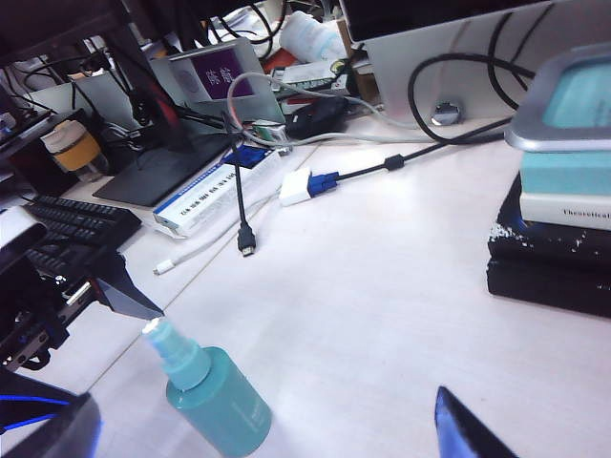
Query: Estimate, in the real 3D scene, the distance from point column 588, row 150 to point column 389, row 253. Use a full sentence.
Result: Point column 588, row 150 and point column 389, row 253 sit about 18.8cm from each other.
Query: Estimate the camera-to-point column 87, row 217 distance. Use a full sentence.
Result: Seen from the camera, point column 87, row 217 lies at a depth of 68.7cm.
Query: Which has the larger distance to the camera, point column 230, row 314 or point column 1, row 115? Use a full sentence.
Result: In terms of distance to the camera, between point column 230, row 314 and point column 1, row 115 the larger belongs to point column 1, row 115.
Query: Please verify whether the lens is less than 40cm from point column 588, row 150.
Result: Yes
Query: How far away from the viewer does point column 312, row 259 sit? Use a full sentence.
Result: The depth of point column 312, row 259 is 45.4cm.
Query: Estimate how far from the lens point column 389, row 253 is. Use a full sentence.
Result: Seen from the camera, point column 389, row 253 lies at a depth of 41.7cm.
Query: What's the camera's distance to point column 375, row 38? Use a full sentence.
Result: The distance from the camera to point column 375, row 38 is 35.9cm.
